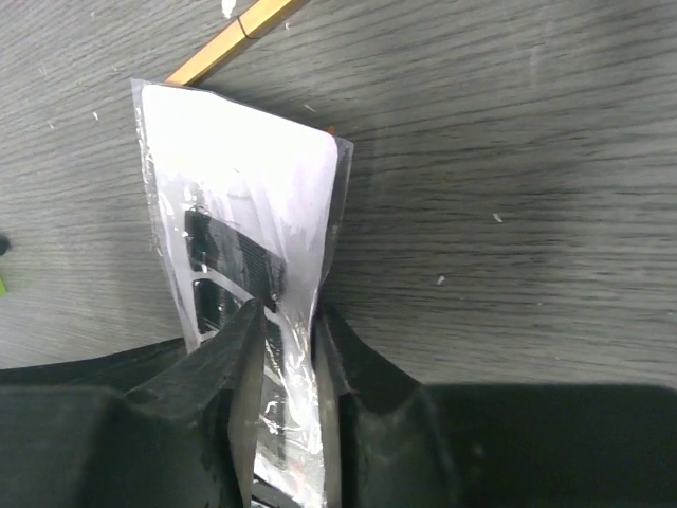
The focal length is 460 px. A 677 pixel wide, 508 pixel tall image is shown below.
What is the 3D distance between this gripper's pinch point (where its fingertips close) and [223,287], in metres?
0.030

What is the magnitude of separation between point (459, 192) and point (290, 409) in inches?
4.14

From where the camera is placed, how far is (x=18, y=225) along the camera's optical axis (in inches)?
9.52

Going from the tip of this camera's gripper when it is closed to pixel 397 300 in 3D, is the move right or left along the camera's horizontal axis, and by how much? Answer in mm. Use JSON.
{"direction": "right", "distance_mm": 34}

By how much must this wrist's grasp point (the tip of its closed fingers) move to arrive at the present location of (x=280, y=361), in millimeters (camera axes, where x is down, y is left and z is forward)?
(19, 4, 15)

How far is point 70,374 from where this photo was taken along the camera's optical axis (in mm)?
158

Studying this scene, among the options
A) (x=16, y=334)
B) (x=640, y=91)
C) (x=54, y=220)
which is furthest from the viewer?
(x=16, y=334)

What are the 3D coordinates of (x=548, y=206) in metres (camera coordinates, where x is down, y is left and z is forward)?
(-0.011, -0.047, 0.107)

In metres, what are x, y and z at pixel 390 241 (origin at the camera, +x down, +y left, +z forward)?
(-0.003, -0.014, 0.130)

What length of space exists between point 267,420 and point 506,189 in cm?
12.8

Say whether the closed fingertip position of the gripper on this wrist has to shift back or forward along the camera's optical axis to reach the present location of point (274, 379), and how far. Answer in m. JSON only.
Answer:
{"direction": "forward", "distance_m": 0.021}

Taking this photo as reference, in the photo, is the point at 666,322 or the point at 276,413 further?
the point at 276,413

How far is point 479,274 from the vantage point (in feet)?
0.398

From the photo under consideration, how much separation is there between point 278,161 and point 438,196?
1.77 inches

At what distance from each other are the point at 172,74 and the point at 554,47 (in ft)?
0.356

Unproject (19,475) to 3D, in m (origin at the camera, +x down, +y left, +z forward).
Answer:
(0.015, 0.021, 0.028)

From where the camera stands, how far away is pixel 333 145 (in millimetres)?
118

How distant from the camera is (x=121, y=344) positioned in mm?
234

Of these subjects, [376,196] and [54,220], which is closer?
[376,196]

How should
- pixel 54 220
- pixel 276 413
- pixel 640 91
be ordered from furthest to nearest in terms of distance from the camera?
pixel 54 220, pixel 276 413, pixel 640 91

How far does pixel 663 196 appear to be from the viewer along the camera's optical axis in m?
0.096

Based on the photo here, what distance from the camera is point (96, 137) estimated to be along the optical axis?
17.6 cm

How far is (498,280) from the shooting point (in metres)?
0.119

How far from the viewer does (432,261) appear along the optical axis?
0.126m

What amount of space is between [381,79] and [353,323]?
74mm

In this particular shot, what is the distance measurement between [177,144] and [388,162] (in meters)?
0.073

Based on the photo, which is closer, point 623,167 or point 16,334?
point 623,167
